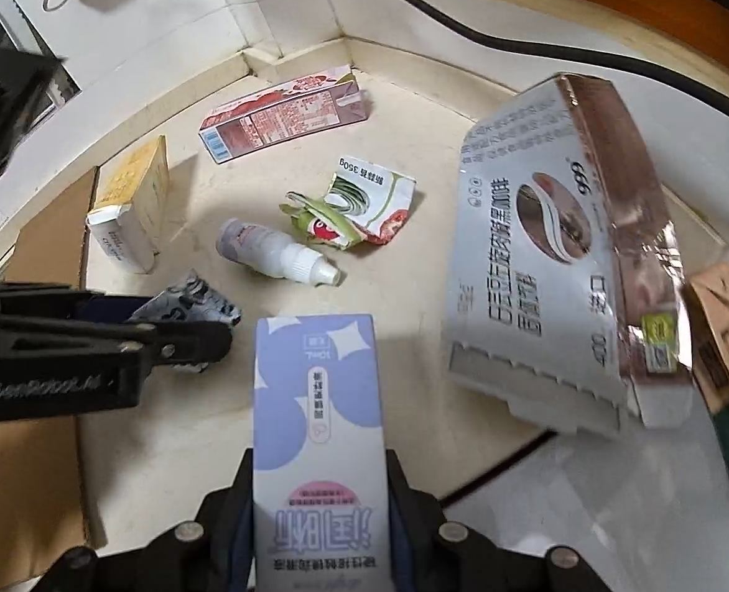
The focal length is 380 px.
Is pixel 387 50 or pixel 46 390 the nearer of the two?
pixel 46 390

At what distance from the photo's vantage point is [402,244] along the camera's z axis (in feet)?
0.64

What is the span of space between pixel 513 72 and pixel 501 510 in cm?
23.1

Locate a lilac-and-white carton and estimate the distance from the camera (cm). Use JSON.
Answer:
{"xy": [318, 430], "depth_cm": 9.2}

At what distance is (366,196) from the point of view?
0.21 meters

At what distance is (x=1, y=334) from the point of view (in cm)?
7.0

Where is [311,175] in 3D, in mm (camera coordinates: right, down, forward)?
(-34, -84, 252)

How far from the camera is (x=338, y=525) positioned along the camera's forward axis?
8.0 centimetres

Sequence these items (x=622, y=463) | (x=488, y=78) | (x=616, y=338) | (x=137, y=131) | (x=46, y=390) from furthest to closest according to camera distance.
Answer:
(x=137, y=131)
(x=488, y=78)
(x=616, y=338)
(x=622, y=463)
(x=46, y=390)

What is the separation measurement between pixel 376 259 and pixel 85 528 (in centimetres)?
20.8

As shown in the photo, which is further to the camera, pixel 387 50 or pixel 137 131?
pixel 137 131

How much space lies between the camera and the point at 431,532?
73mm

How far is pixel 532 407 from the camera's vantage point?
0.12 metres

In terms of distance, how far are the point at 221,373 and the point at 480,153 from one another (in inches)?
6.94

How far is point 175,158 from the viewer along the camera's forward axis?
33.8 cm

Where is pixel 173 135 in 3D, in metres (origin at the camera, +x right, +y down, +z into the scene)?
(-0.216, -0.200, 0.384)

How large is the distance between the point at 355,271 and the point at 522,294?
0.08m

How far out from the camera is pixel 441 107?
0.28 meters
